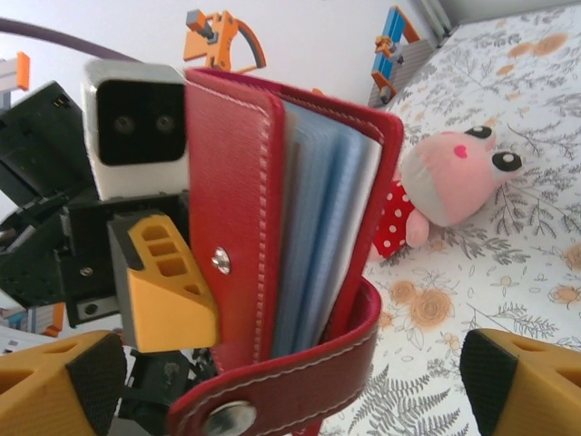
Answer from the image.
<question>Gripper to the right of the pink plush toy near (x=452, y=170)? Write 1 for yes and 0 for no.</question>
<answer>0</answer>
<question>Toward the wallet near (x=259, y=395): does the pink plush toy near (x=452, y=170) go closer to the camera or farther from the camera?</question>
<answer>Closer</answer>
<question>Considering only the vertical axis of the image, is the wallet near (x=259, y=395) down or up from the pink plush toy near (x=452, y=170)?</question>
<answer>Down</answer>
